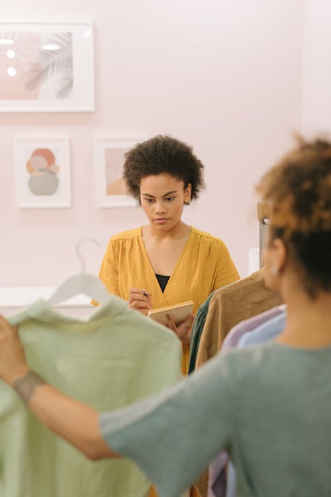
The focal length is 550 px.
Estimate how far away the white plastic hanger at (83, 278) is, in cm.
107.0
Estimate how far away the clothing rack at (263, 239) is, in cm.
190.2
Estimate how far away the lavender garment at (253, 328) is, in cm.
116.5
